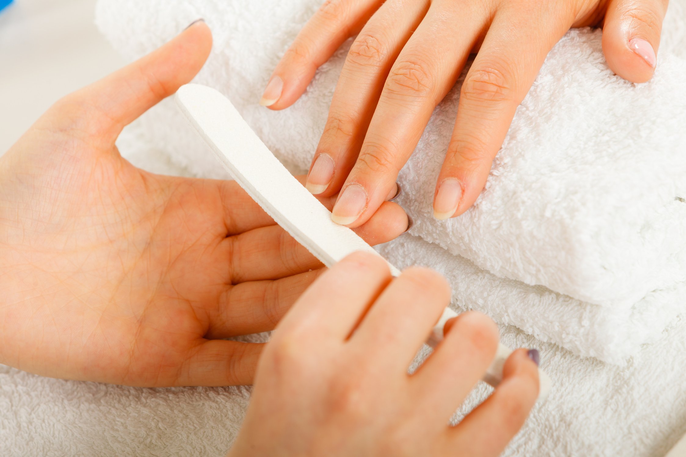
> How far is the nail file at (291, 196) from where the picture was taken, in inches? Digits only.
8.9
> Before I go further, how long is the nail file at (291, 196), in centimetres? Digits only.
16.5
